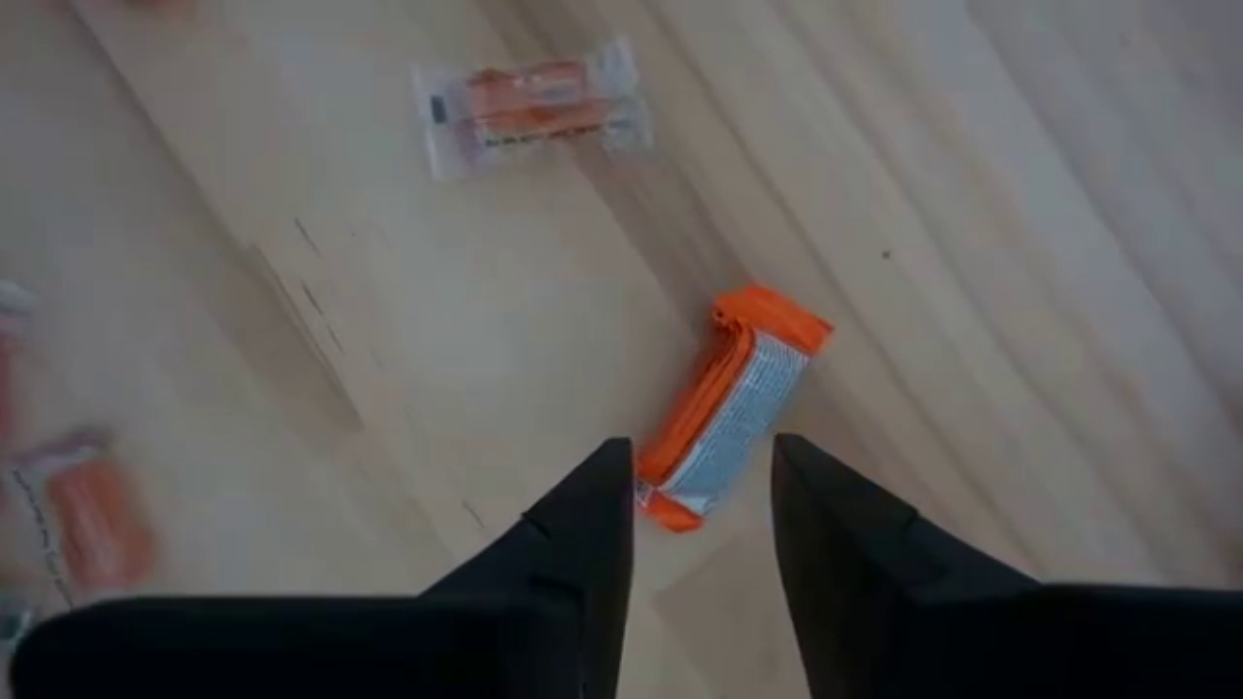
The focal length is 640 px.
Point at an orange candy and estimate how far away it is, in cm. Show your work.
Position in the image: (733, 406)
Edges: (646, 515), (786, 297)
Apparent size = √((786 − 646)² + (515 − 297)²) = 259 px
Actual size ≈ 8.4 cm
Distance = focal length × actual size / apparent size = 640 × 8.4 / 259 = 20.8 cm
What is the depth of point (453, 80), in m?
0.214
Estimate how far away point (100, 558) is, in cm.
20.3
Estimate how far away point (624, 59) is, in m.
0.216
